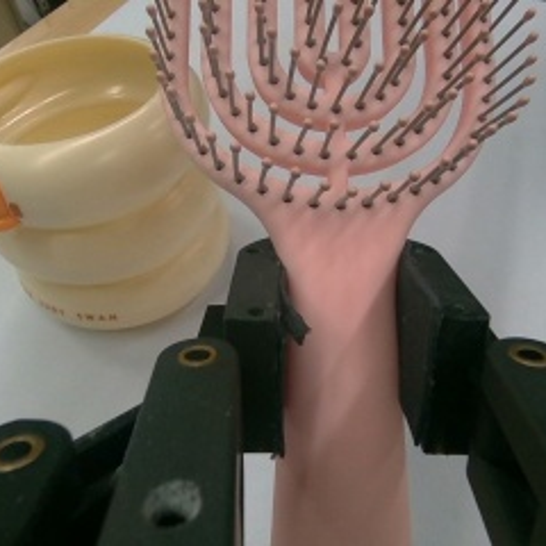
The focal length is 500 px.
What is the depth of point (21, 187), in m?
0.161
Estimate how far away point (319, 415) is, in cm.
8.9
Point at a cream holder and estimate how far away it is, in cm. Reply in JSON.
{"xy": [101, 214], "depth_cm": 17.6}
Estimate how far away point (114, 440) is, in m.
0.069
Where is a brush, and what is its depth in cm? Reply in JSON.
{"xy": [312, 98], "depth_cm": 8.6}
